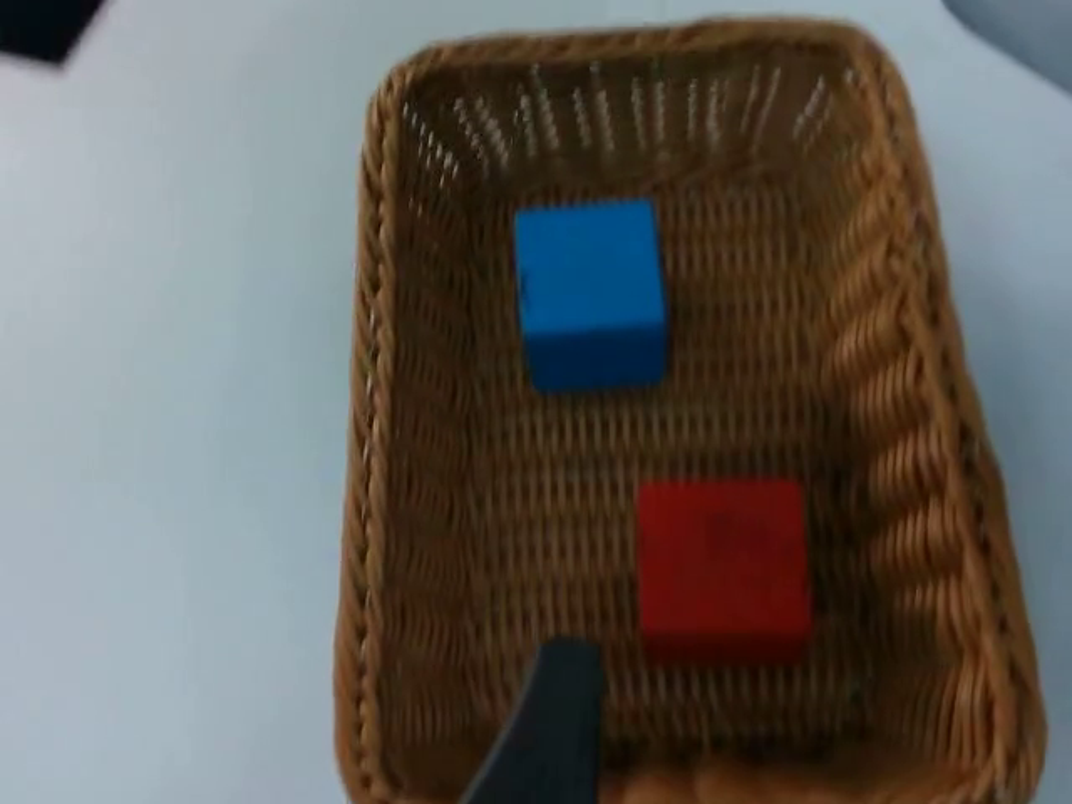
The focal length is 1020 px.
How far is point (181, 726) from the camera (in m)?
0.358
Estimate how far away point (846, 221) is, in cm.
37.8
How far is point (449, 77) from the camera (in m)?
0.386
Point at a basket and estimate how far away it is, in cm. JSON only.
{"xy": [767, 138], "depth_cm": 40.5}
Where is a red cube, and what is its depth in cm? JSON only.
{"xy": [721, 545], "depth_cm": 30.3}
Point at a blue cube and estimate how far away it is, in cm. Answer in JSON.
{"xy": [590, 277], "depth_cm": 34.5}
